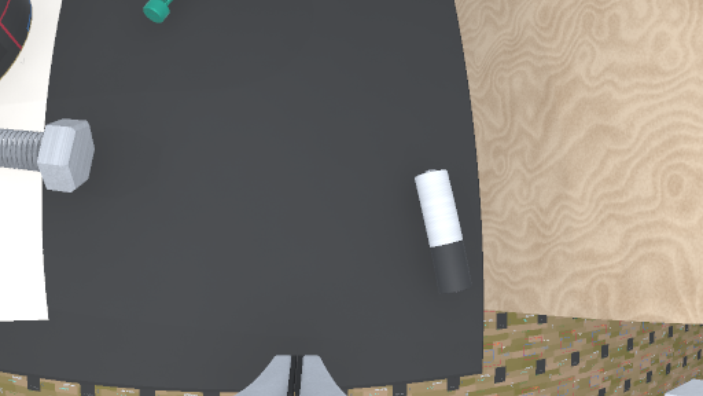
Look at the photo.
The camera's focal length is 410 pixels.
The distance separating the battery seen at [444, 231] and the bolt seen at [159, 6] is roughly 6 inches.
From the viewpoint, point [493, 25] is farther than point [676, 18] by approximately 12 inches.
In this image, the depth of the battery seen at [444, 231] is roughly 6 inches.
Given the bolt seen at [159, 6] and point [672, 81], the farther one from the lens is point [672, 81].
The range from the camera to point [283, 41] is 7 inches.
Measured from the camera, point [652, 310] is 12 inches away.
